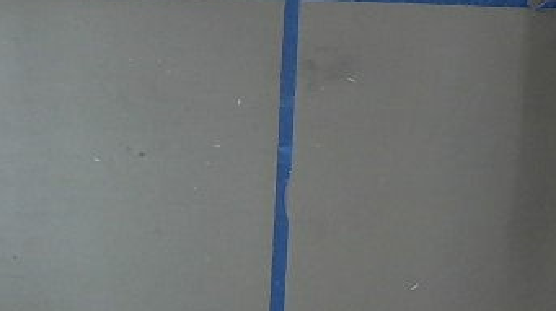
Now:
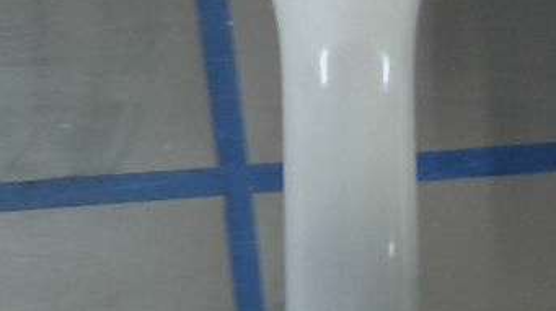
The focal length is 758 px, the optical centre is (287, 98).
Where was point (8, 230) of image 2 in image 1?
[173, 6]
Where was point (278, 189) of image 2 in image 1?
out of view
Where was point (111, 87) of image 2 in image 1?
out of view
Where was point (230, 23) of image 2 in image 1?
out of view
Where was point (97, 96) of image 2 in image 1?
out of view
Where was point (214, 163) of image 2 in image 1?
out of view
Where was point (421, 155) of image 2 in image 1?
out of view
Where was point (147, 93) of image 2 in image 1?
out of view
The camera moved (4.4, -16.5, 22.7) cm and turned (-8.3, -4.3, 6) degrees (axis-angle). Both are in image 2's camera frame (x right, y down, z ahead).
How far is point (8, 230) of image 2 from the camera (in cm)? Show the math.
Same point in image 1: (173, 6)
Lens distortion: small
Without the rotation = (173, 6) rotated by (8.3, 4.3, -6) degrees = (213, -97)
Disparity in y = -97 - 230 = -327 px
Pixels from centre = -97 - 98 = -195 px
Depth = (focal length * move down - pixels from centre * move ahead) / disparity = (758 * (-16.5) - (-195) * 22.7) / (-327) = (-12507 - (-4426.5)) / (-327) = -8080.5 / (-327) = 24.7 cm
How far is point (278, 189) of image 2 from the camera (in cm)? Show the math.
Same point in image 1: out of view, so can't triangulate
Estimated depth ~ 24.2 cm
